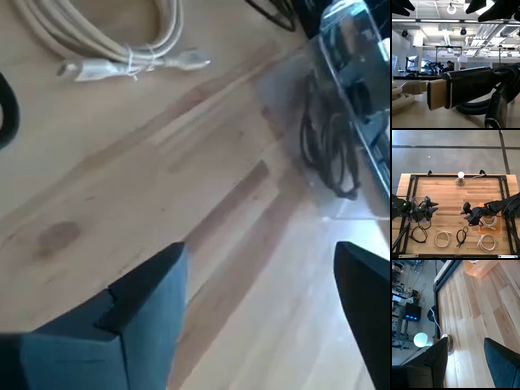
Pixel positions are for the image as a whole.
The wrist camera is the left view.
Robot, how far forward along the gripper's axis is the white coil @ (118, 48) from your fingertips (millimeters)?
The white coil @ (118, 48): 196 mm.
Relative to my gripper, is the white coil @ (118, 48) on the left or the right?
Left, I think.
